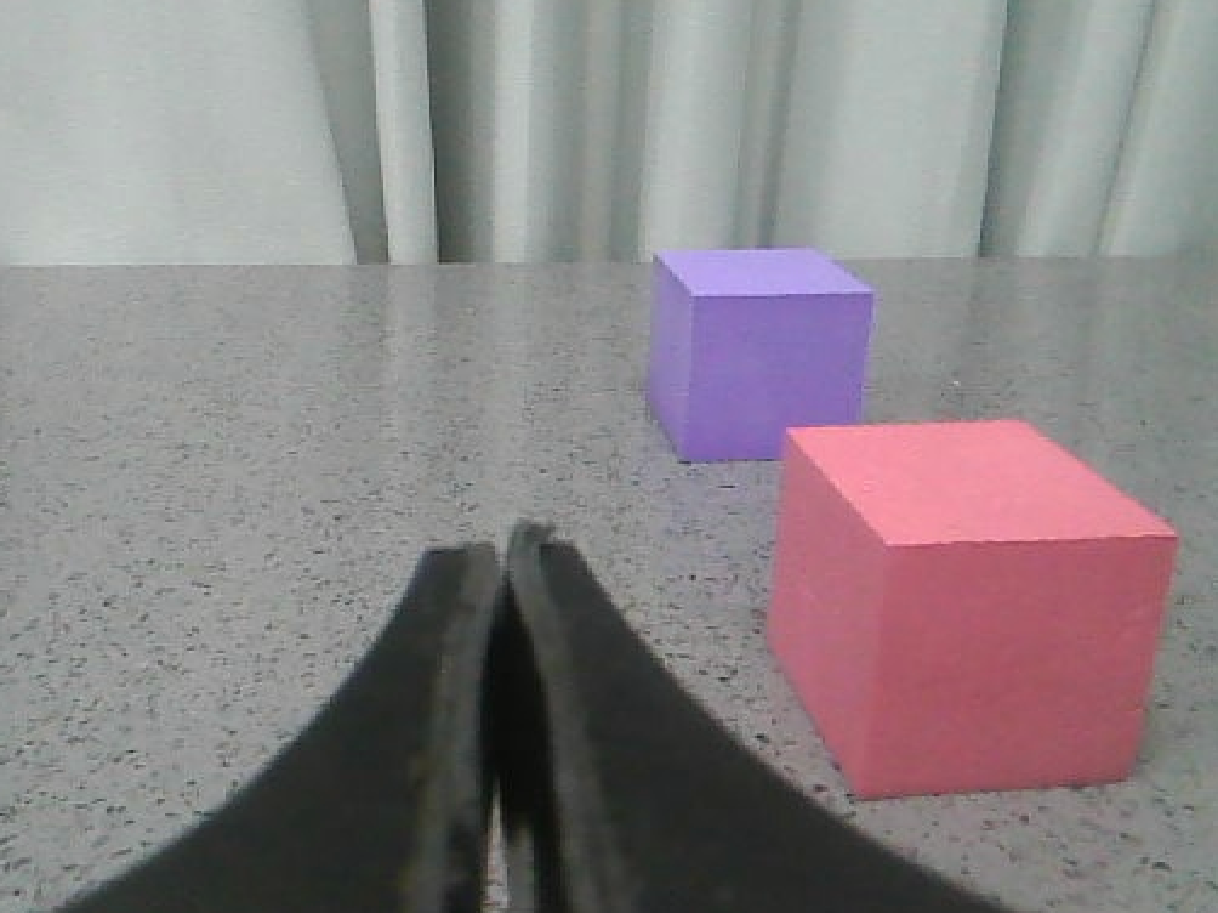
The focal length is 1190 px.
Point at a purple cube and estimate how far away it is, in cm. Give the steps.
Position in the image: (763, 333)
Edge pixels: (651, 354), (864, 354)
Size in pixels = 864 − 651 = 213 px
Physical size ≈ 7.6 cm
Depth = focal length × physical size ÷ size in pixels = 1190 × 7.6 ÷ 213 = 42.5 cm
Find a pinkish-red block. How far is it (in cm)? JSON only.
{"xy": [966, 605], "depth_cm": 23.4}
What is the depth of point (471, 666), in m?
0.09
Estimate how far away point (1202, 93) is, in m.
0.66
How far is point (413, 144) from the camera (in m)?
0.64
